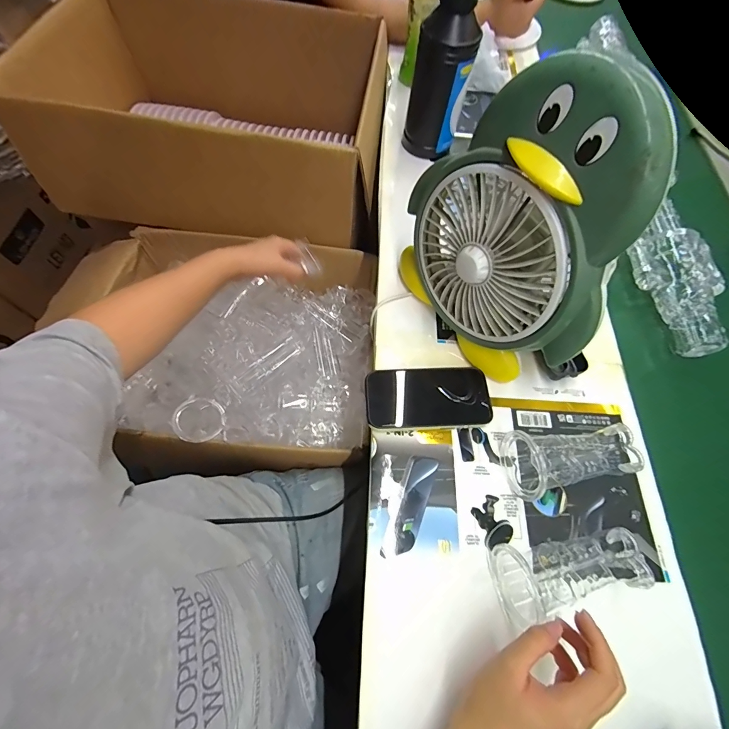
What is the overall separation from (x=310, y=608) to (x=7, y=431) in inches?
17.01

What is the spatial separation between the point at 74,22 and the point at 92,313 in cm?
65.4

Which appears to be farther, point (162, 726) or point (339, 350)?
point (339, 350)

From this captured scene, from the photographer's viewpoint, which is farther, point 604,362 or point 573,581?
point 604,362

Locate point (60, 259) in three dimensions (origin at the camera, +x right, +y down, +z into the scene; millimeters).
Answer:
(-989, -342, 1168)

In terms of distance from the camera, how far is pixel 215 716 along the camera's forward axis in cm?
22.3

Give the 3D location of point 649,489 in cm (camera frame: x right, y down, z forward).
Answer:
(34.0, 14.9, 42.9)

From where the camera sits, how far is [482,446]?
1.410 ft

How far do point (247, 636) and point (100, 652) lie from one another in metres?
0.12

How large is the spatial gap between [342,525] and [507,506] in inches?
9.35

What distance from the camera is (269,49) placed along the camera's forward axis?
81.9cm

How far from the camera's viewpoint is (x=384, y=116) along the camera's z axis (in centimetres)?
68.1

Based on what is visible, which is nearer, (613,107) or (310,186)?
(613,107)

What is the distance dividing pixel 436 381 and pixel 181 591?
0.53 metres

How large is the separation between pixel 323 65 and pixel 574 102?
0.82 metres

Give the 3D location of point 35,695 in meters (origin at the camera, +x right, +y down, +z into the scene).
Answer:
(-0.137, 0.138, 0.150)

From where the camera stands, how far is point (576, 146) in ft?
0.90

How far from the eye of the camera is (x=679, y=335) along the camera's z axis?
0.51m

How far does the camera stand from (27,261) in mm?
1069

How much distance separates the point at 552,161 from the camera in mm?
289

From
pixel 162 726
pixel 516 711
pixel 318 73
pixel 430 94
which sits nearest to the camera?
pixel 162 726

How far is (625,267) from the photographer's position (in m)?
0.56

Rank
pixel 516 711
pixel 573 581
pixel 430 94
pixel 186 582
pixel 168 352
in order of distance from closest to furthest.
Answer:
pixel 186 582 < pixel 516 711 < pixel 573 581 < pixel 430 94 < pixel 168 352
